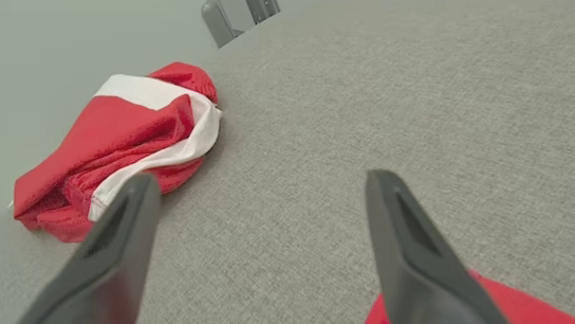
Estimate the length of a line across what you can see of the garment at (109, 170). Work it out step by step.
True size ~ 16.9 cm
Opposite edges: (52, 234), (201, 70)
Apparent size = sqrt((201 - 52)**2 + (234 - 70)**2) = 222 px
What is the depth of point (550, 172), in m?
0.234
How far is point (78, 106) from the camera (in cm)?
99.1
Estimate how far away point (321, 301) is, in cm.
23.3
